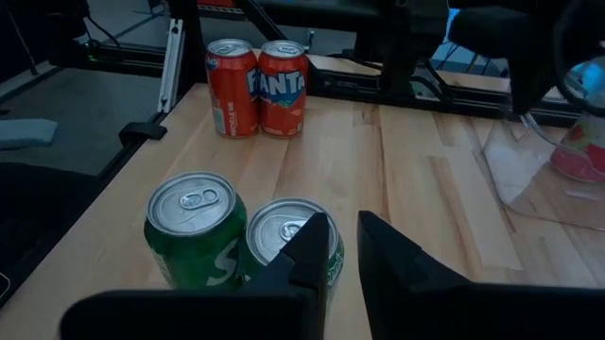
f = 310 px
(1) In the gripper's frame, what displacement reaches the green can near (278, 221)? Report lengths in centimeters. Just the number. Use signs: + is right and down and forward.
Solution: (-2.7, 3.8, 6.9)
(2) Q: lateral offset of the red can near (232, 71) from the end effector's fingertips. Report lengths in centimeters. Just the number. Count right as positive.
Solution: -10.2
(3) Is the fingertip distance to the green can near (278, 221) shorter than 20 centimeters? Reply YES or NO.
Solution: YES
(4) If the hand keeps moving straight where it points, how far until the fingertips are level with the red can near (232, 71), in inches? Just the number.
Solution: 11.9
